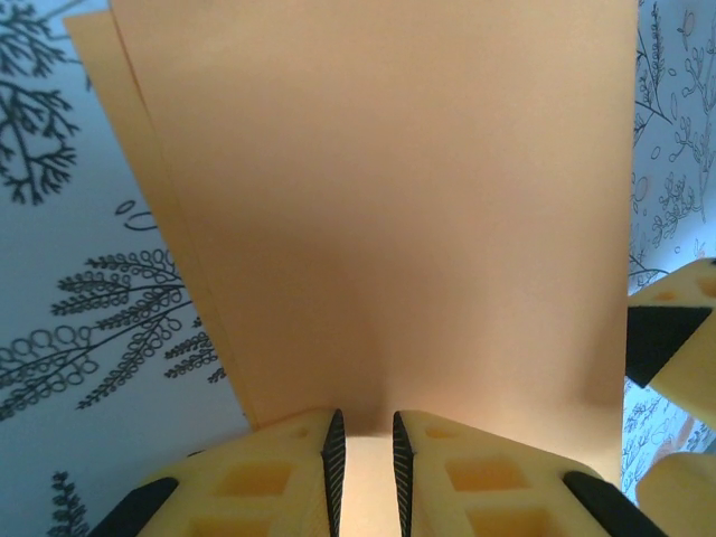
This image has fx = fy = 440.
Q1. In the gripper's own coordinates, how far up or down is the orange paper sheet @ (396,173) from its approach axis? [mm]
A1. 51mm up.

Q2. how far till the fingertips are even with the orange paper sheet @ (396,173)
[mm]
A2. 15mm.

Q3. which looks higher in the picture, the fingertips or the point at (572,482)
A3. The fingertips.

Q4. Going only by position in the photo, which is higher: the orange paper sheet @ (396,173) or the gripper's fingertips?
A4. The orange paper sheet @ (396,173).

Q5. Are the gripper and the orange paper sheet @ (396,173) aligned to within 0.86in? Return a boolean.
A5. False

